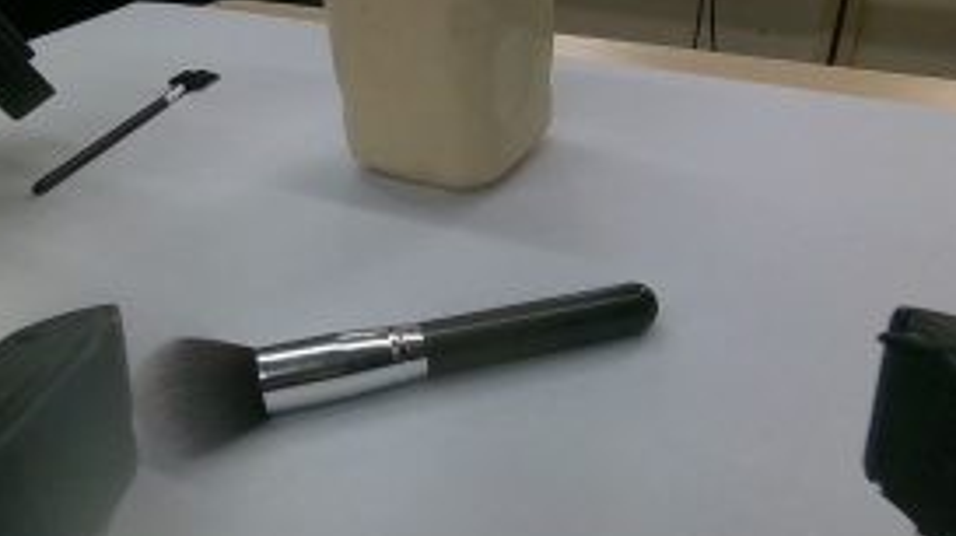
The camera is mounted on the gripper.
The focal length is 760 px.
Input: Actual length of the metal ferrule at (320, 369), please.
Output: Approximately 0.049 metres.
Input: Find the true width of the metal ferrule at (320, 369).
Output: Close to 0.019 metres.
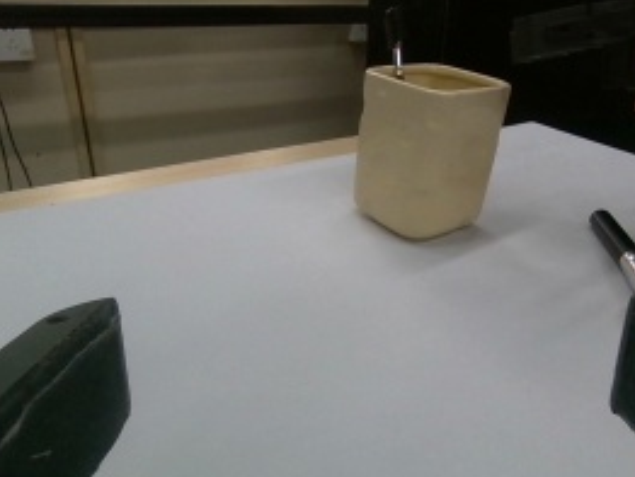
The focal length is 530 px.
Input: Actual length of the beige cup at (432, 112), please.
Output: Approximately 0.136 metres.
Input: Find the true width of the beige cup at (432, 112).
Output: Close to 0.095 metres.
